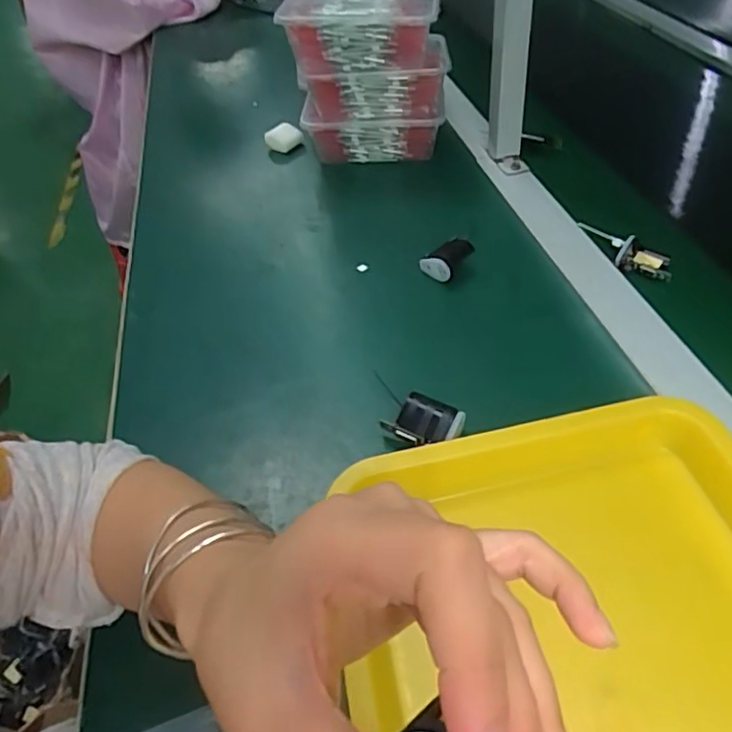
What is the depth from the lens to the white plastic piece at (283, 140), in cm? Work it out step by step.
Opposite edges: (263, 138), (303, 138)
Actual size across the line of sight ≈ 4.9 cm
Size in pixels = 303 - 263 = 40 px
Focal length ≈ 590 px
Depth = focal length · actual size / size in pixels = 590 · 4.9 / 40 = 72.3 cm
